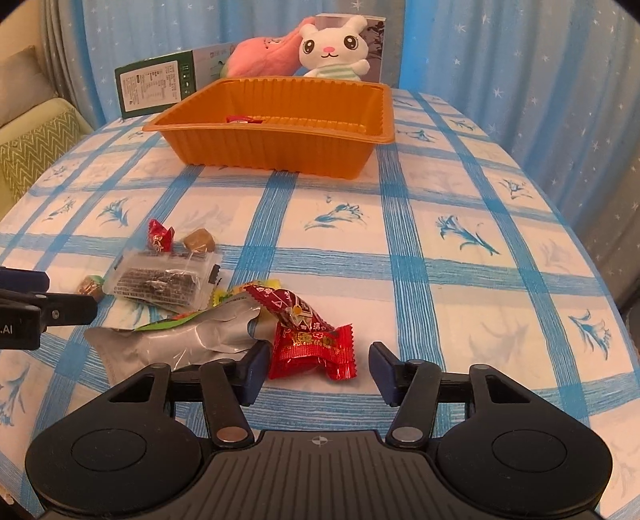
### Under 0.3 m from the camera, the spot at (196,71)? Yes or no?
No

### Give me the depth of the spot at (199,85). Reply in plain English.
The z-distance from the camera to the spot at (199,85) is 0.482 m.

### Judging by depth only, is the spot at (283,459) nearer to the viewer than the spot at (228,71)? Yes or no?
Yes

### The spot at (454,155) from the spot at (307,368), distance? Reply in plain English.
As the crow flies, the spot at (454,155) to the spot at (307,368) is 0.364 m.

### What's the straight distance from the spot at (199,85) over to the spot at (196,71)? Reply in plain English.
From the spot at (199,85) to the spot at (196,71) it is 0.036 m.

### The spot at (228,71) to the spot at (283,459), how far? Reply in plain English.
The estimated distance from the spot at (283,459) to the spot at (228,71) is 0.665 m.

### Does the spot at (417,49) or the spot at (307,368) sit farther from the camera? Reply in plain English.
Measured from the camera, the farther of the spot at (417,49) and the spot at (307,368) is the spot at (417,49).

